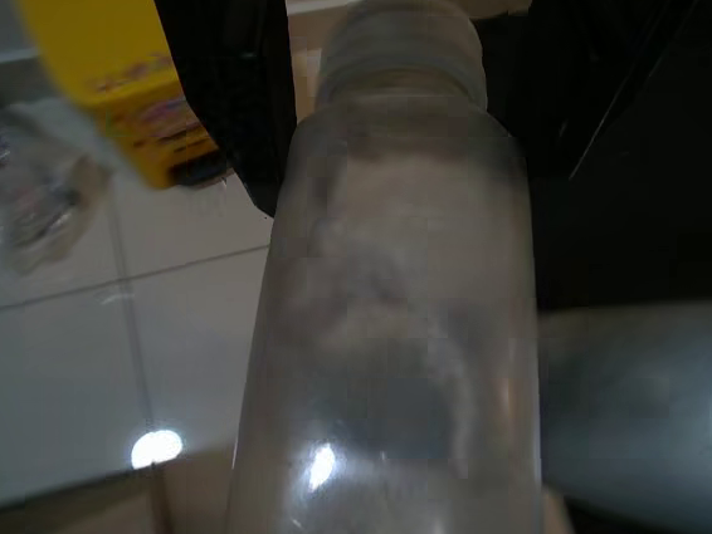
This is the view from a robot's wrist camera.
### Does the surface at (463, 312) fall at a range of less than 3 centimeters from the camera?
no

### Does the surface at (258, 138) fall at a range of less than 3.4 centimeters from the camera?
no

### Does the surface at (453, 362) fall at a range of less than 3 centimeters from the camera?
no

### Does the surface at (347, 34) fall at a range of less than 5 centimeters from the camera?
no

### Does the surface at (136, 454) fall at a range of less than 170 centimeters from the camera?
yes

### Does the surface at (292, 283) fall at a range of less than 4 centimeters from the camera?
no

